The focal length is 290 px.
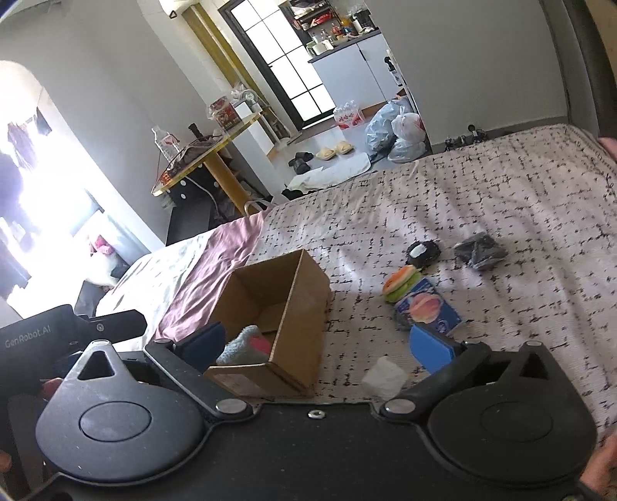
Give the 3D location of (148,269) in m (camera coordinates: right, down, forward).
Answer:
(-0.732, 0.064, 1.094)

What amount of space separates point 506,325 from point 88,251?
2.933 m

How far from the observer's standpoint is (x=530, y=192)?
14.53 inches

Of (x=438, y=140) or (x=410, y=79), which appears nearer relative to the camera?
(x=410, y=79)

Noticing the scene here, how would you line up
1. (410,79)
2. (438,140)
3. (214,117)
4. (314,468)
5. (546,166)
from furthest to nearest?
(438,140) > (410,79) > (214,117) > (546,166) > (314,468)

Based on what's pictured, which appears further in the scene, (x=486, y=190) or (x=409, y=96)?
(x=409, y=96)

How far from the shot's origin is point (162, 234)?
1.608 metres

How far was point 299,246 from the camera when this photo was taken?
61.2 cm

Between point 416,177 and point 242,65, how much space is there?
121.90 inches

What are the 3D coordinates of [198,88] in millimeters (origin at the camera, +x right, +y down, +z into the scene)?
(-734, -1025, 1448)

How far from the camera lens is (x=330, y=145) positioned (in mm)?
2335

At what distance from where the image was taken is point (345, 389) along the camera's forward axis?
1.037ft

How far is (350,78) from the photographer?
2.228 m

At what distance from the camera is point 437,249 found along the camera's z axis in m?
0.390

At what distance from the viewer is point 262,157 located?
1.926 meters

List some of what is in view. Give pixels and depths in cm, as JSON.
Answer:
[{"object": "white label", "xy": [416, 251], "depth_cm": 40.6}, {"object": "blue packet", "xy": [428, 312], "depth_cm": 30.0}, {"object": "small white wad", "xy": [384, 378], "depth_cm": 28.1}, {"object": "plush burger", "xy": [401, 283], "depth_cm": 33.4}]

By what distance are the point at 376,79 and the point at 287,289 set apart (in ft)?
7.916

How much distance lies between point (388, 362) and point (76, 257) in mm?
2806
